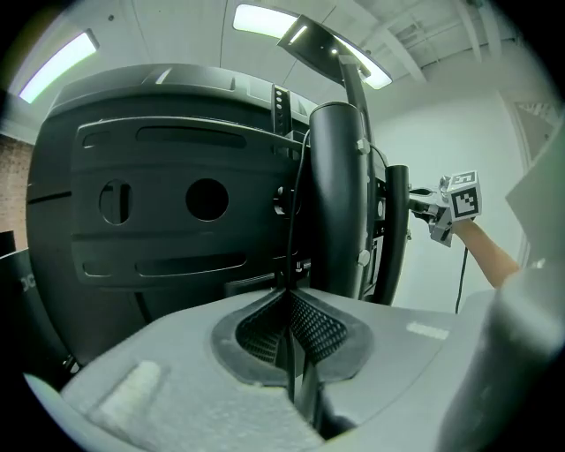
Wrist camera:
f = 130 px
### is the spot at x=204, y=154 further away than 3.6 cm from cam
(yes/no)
Yes.

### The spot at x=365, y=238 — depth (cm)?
11 cm from the camera.

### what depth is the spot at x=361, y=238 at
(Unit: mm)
Close to 99 mm.

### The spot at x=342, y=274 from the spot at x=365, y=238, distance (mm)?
Estimated: 40 mm.

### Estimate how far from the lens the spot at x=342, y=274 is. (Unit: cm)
10 cm or so.

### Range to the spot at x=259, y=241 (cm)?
11 cm or so.

